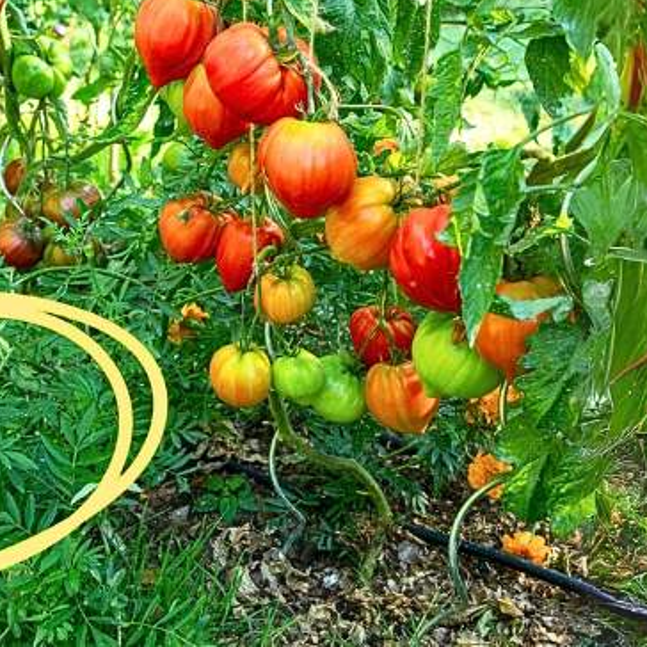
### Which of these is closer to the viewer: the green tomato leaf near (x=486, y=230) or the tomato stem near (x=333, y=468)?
the green tomato leaf

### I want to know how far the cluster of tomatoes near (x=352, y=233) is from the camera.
about 1.48 metres

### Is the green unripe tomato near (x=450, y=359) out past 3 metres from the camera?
no

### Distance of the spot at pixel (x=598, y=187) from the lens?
about 1.38 metres

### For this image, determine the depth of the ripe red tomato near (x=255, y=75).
about 1.49 metres

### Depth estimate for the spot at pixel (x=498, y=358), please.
about 1.47 metres

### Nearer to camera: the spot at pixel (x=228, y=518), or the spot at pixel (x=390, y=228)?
the spot at pixel (x=390, y=228)

